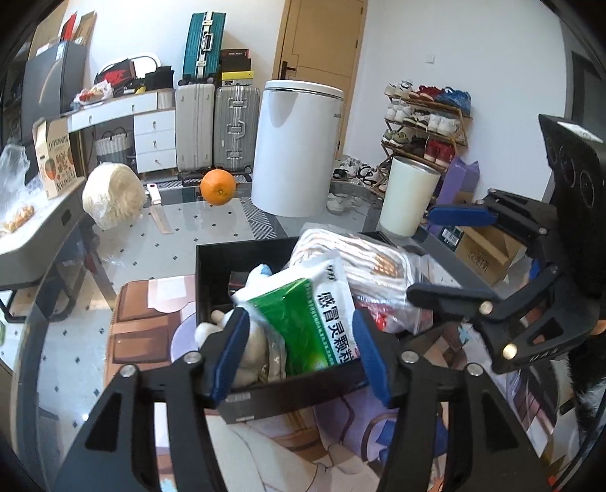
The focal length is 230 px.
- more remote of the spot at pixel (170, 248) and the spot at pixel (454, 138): spot at pixel (454, 138)
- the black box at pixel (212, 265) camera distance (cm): 17.9
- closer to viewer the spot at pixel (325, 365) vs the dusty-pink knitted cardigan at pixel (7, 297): Not in this picture.
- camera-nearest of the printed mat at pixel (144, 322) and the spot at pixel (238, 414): spot at pixel (238, 414)
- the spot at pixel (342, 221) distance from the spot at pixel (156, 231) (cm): 30.9
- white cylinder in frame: Yes.
